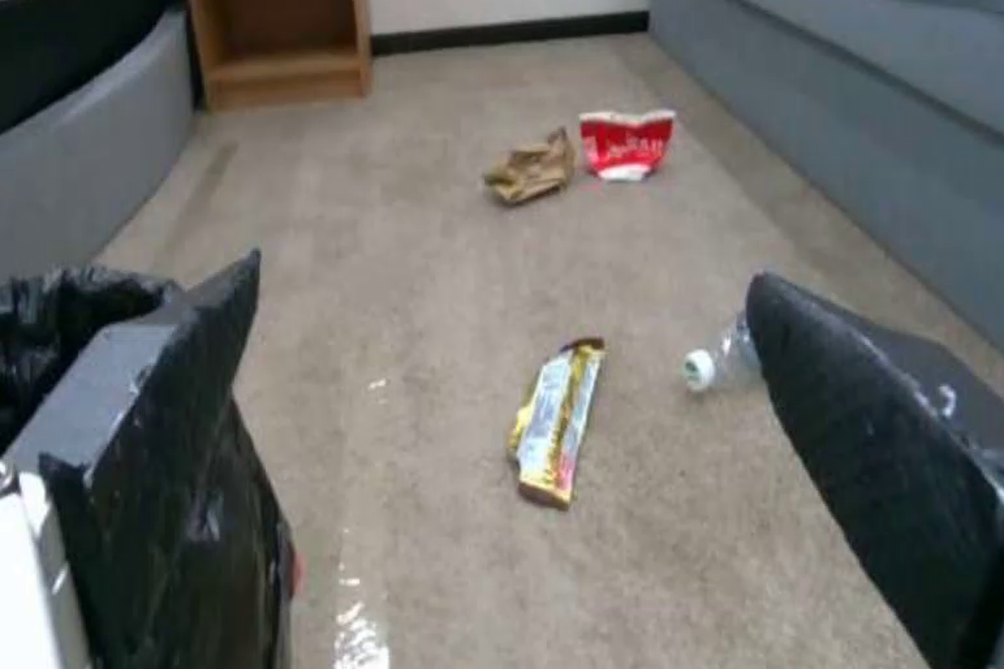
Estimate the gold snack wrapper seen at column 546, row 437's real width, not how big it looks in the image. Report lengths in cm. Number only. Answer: 7.0
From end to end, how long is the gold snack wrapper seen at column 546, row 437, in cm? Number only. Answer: 17.5
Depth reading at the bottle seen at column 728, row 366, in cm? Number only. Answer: 72.0
